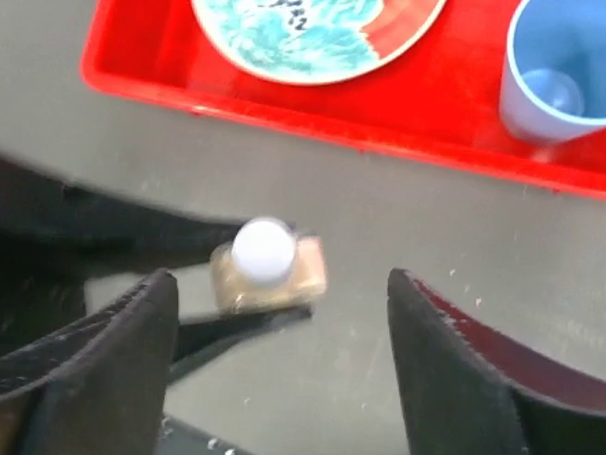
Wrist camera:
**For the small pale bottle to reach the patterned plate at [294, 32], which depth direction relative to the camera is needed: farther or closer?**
Farther

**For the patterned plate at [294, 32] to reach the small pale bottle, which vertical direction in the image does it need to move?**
Down

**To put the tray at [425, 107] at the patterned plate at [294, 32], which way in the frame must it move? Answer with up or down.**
Up

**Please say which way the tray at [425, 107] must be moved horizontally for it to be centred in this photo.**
Left

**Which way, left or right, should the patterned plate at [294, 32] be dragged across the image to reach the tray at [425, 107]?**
Right

